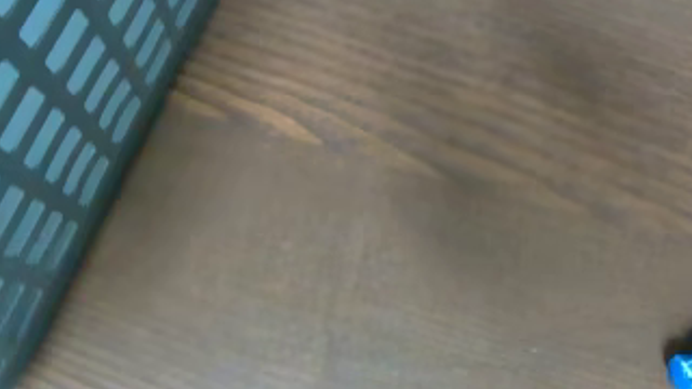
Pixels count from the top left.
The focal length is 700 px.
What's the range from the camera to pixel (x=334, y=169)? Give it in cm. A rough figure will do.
About 42 centimeters
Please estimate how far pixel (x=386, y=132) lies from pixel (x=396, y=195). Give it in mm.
About 40 millimeters
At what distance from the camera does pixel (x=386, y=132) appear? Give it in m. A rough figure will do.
About 0.43 meters
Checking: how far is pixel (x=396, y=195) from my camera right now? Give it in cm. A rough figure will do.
About 41 centimeters
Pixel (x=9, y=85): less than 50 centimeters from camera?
Yep
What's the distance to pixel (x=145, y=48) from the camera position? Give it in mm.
About 371 millimeters
